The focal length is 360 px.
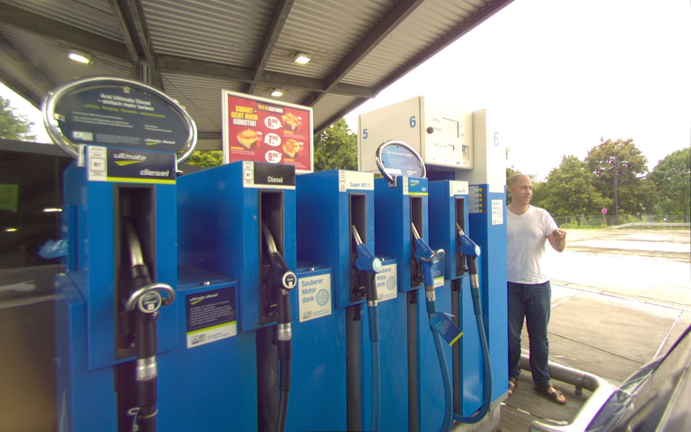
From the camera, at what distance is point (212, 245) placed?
237cm

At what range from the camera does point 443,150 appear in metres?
1.74

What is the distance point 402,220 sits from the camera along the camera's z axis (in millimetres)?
2198

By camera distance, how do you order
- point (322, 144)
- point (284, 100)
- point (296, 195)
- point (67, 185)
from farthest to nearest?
1. point (67, 185)
2. point (322, 144)
3. point (284, 100)
4. point (296, 195)

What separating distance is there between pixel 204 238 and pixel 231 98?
121 cm

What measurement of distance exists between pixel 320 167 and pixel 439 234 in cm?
2513

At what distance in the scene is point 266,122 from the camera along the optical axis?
1.38 metres

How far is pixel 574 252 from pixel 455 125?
1487cm

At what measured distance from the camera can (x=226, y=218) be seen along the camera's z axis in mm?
1980

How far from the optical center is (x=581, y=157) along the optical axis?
2090 inches

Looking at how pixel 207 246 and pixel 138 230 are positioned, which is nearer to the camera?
pixel 138 230

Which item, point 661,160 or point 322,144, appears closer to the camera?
point 322,144

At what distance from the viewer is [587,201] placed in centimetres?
4824

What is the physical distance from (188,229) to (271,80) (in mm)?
1109

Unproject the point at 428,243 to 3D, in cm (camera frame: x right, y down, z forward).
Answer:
(434, 150, 1776)

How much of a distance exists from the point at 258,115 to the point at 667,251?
19.5 meters

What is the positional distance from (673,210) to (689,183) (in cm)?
409

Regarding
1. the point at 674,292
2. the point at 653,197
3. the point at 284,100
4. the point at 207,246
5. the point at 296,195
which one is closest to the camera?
the point at 296,195

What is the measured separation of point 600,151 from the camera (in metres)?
49.3

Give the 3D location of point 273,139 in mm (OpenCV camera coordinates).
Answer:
(-272, -282, 1439)

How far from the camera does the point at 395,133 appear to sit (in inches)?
79.5

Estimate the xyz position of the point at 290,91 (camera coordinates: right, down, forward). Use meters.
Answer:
(-0.19, -0.44, 1.36)
